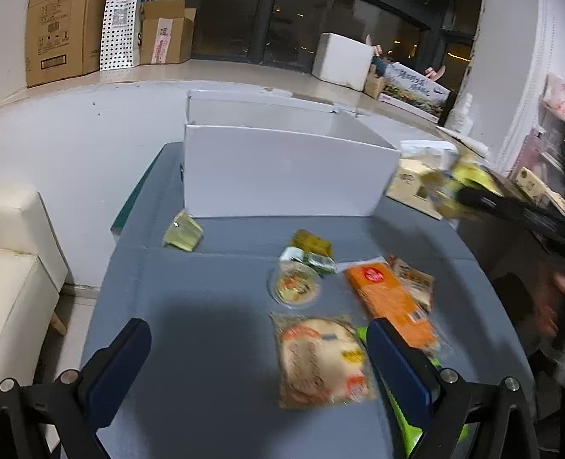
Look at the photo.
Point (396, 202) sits forty-eight centimetres from the camera.
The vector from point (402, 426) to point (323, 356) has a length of ten centimetres.
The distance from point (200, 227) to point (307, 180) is fourteen centimetres.
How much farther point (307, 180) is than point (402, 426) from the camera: seventeen centimetres.
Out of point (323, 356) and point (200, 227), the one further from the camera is point (200, 227).
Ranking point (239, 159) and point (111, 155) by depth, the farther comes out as point (111, 155).
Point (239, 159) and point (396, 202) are thirty-four centimetres apart.
